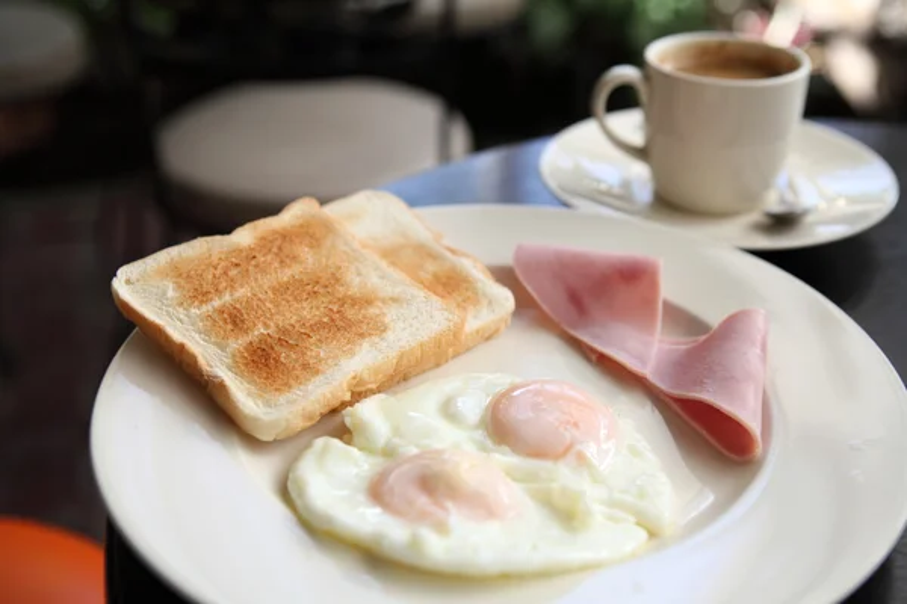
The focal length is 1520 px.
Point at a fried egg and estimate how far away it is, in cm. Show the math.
Position in the image: (487, 477)
Edges: (290, 471), (671, 486)
Size in the image = sqrt((671 - 290)^2 + (486 - 471)^2) = 381 px
Physical size ≈ 12.4 cm
Depth = focal length * physical size / size in the image = 1520 * 12.4 / 381 = 49.5 cm
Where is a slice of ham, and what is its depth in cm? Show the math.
Position in the image: (638, 345)
Edges: (520, 245), (759, 414)
Size in the image = sqrt((759 - 520)^2 + (414 - 245)^2) = 293 px
Physical size ≈ 10.9 cm
Depth = focal length * physical size / size in the image = 1520 * 10.9 / 293 = 56.5 cm
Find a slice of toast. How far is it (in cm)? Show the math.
Position in the image: (284, 317)
Edges: (115, 296), (457, 342)
Size in the image = sqrt((457 - 115)^2 + (342 - 296)^2) = 345 px
Physical size ≈ 12.9 cm
Depth = focal length * physical size / size in the image = 1520 * 12.9 / 345 = 56.8 cm
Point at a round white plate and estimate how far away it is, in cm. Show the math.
Position in the image: (807, 166)
Edges: (538, 166), (895, 200)
Size in the image = sqrt((895 - 538)^2 + (200 - 166)^2) = 359 px
Physical size ≈ 16.4 cm
Depth = focal length * physical size / size in the image = 1520 * 16.4 / 359 = 69.4 cm
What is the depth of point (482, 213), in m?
0.64
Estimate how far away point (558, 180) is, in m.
0.69
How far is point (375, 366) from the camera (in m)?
0.55
